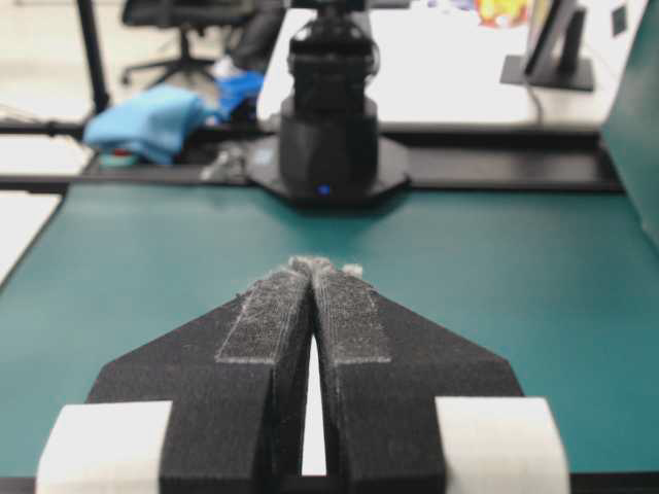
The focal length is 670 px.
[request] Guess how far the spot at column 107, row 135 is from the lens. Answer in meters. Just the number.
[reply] 0.855
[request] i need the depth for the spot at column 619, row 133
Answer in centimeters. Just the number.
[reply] 86.6
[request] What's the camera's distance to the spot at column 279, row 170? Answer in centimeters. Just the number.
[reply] 82.4
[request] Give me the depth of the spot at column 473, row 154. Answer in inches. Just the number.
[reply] 36.7
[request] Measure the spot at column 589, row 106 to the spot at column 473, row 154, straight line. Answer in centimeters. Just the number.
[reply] 42.3
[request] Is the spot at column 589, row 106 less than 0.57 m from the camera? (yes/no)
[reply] No
